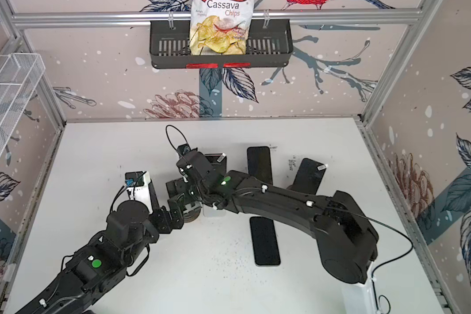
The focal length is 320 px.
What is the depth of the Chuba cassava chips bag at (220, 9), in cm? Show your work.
Actual span ≈ 16.7 cm
Edge pixels: (189, 6), (251, 12)
Apparent span = √((251 - 189)² + (12 - 6)²) = 62 px
Depth = focal length · actual span / apparent span = 320 · 16.7 / 62 = 86.2 cm
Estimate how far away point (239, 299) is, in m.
0.836
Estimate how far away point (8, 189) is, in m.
0.960
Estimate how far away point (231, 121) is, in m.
1.269
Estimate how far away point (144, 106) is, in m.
1.239
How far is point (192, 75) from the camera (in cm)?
114.4
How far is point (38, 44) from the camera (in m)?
1.028
